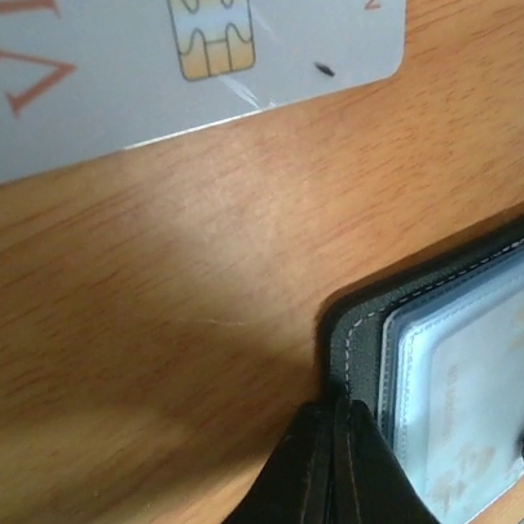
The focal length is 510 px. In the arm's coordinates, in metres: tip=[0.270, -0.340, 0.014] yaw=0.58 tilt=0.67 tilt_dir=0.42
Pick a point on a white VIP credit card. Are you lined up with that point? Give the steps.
White VIP credit card: at (69, 52)
Spot straight below the gripper: (320, 416)
Offset right in the image ≈ -0.030 m
Offset up in the image ≈ 0.070 m
Image right, in the arm's axes = (cos(yaw), sin(yaw)) = (cos(0.58), sin(0.58)) = (0.836, 0.548)
Image up, in the arm's axes = (-sin(yaw), cos(yaw)) = (-0.548, 0.836)
Move = offset right · image right + offset up · image up = -0.030 · (0.836, 0.548) + 0.070 · (-0.548, 0.836) = (-0.063, 0.042) m
Goal = tip + move = (0.270, -0.340) + (-0.063, 0.042) = (0.207, -0.298) m
Distance to move = √((-0.063)² + 0.042²) = 0.076 m
Lined up (within 0.02 m)? 0.076 ≥ 0.02, so no
